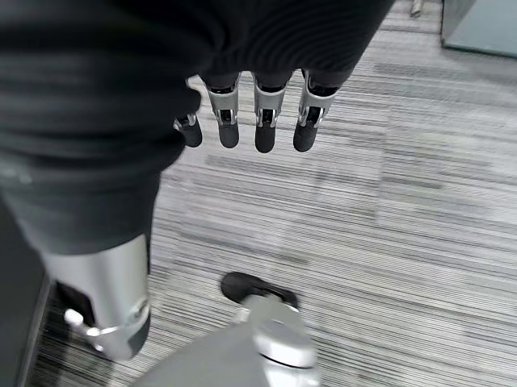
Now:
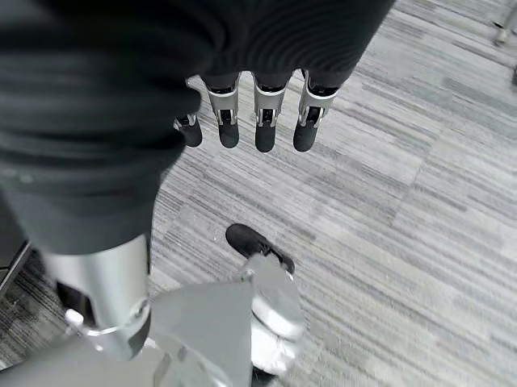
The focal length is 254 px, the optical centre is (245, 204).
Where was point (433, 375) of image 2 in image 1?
[471, 365]
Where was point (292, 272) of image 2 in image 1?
[297, 306]
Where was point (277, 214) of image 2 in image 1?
[263, 250]
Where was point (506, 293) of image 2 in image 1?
[514, 256]
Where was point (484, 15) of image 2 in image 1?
out of view
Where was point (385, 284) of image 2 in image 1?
[392, 287]
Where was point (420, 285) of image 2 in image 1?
[426, 278]
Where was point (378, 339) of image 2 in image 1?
[405, 347]
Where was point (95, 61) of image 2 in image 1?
on the gripper
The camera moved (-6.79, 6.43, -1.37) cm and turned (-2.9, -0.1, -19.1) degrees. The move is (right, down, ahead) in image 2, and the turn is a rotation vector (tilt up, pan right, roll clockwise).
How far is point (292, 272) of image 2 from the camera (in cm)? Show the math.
Match in image 1: (297, 306)
Lens distortion: small
Corrected for the turn = (297, 306) rotated by (2.9, 0.1, 19.1) degrees = (263, 303)
Parallax in y = 303 − 272 = 31 px
Pixels from centre = 303 − 204 = 99 px
Depth = (focal length × move down − pixels from centre × move ahead) / parallax = (254 × 6.43 − 99 × (-1.37)) / 31 = (1633.22 − (-135.63)) / 31 = 1768.85 / 31 = 57.1 cm
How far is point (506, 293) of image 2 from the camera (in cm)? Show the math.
Match in image 1: (514, 256)
Lens distortion: small
Corrected for the turn = (514, 256) rotated by (2.9, 0.1, 19.1) degrees = (481, 327)
Parallax in y = 327 − 293 = 34 px
Pixels from centre = 327 − 204 = 123 px
Depth = (focal length × move down − pixels from centre × move ahead) / parallax = (254 × 6.43 − 123 × (-1.37)) / 34 = (1633.22 − (-168.51)) / 34 = 1801.73 / 34 = 53.0 cm
